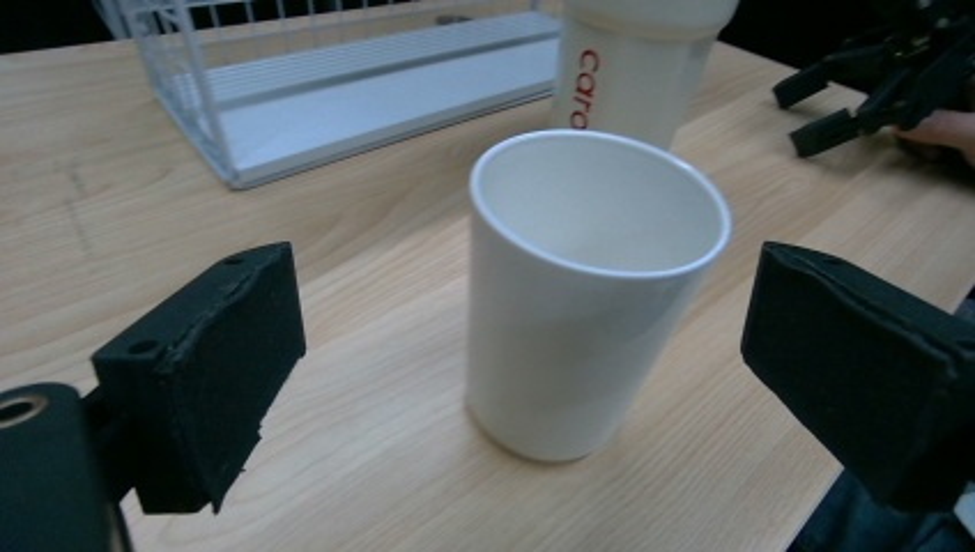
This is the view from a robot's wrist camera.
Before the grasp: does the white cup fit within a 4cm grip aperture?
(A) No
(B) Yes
(A)
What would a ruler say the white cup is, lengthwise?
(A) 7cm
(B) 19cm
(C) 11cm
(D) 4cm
(C)
